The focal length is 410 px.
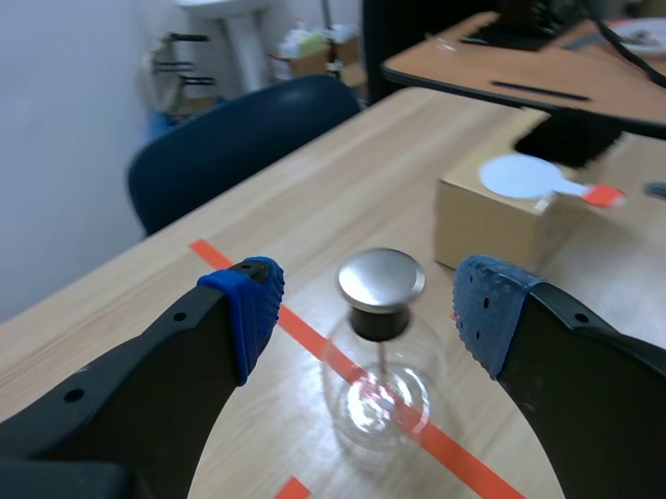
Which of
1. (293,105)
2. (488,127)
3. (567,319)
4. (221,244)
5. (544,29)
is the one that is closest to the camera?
(567,319)

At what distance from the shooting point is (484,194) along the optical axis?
35.3 centimetres

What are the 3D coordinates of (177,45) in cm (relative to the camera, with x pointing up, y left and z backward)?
(113.1, 84.0, -214.7)

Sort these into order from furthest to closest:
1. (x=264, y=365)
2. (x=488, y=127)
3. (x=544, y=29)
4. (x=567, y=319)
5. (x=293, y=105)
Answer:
1. (x=544, y=29)
2. (x=293, y=105)
3. (x=488, y=127)
4. (x=264, y=365)
5. (x=567, y=319)

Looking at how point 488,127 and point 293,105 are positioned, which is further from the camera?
point 293,105

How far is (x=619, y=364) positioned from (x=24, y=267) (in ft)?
5.624

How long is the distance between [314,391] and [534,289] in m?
0.281

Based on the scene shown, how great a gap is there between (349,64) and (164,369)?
7.311ft

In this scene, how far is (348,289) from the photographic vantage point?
0.229m

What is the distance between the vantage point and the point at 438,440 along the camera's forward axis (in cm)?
30.9

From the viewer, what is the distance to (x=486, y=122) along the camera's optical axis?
0.643 metres

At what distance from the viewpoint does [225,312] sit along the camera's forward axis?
0.106 m

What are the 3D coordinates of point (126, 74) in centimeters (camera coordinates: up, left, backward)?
(85.5, 97.2, -188.0)

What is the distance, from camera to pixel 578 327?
8.6 centimetres

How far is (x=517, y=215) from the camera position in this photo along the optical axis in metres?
0.339

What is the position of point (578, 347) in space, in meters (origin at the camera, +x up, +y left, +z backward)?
(-0.019, -0.051, -0.085)

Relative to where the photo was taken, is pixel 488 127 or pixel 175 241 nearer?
pixel 175 241

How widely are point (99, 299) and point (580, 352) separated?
0.500 metres

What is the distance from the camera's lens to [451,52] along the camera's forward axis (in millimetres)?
879

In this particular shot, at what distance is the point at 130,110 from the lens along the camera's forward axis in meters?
1.887

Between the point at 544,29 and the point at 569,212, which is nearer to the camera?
the point at 569,212

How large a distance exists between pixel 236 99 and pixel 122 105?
148.0 cm

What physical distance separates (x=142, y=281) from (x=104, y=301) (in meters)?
0.045
